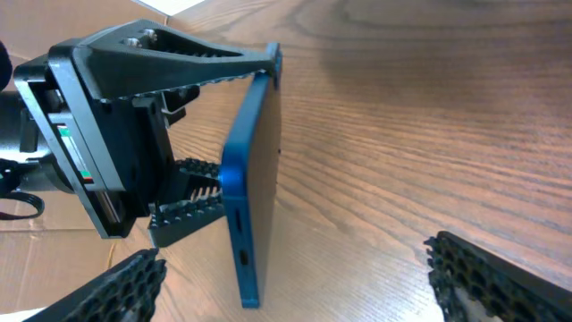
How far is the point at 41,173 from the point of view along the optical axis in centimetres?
14.5

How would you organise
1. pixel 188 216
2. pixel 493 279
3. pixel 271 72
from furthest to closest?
pixel 188 216
pixel 271 72
pixel 493 279

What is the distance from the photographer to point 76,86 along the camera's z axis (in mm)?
114

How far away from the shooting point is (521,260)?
0.194m

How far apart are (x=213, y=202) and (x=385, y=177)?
16.9 centimetres

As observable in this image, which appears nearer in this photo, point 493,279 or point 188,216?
point 493,279

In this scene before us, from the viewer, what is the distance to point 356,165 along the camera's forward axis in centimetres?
29.6

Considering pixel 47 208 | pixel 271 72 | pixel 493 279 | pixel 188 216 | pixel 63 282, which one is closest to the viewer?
pixel 493 279

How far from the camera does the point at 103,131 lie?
0.127 m

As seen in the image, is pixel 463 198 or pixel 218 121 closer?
pixel 463 198

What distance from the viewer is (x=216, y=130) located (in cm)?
50.3

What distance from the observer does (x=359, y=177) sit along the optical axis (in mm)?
292

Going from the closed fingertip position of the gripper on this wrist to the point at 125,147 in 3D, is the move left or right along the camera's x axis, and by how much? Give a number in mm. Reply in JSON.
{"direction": "left", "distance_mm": 79}

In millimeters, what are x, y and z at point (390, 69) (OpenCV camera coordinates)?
(106, -89, 286)

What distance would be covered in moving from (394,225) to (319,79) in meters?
0.190

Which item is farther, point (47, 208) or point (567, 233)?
point (47, 208)

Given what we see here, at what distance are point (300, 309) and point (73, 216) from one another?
2.229 ft

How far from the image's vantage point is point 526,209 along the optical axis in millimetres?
197

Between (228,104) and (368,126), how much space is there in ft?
0.889

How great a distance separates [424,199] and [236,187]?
0.695 ft

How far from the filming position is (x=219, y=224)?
0.453 metres

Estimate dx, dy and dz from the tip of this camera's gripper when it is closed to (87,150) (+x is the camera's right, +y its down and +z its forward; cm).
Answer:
(-8.8, -3.9, 3.5)

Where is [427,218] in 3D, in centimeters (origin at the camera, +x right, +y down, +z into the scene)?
(12.0, 4.9, 24.1)

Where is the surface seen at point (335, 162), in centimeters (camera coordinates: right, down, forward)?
(5.7, 0.3, 31.5)

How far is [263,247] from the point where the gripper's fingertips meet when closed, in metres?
0.021

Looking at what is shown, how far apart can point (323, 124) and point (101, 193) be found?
240 millimetres

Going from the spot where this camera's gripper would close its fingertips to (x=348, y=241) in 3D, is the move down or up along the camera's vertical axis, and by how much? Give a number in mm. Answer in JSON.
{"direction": "down", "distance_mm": 47}
